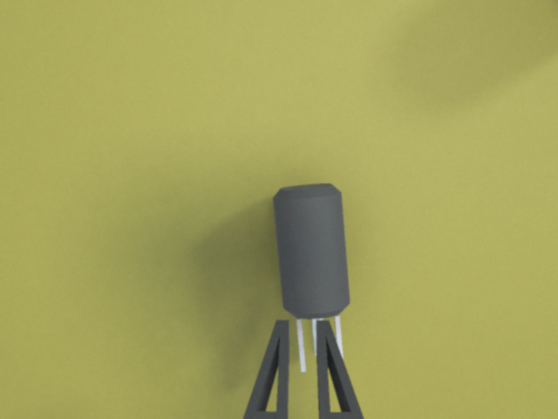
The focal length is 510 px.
The camera's distance to the charger at (312, 256) comes out to 16 cm.
The camera is separated from point (193, 215) by 19 cm.
The 3D distance between the charger at (312, 256) and point (98, 109) comes to 9 cm.
The camera depth at point (255, 353) is 19 cm.
From the lens, point (98, 109) is about 18 cm away.
In this image, the depth of point (111, 324) is roughly 19 cm.
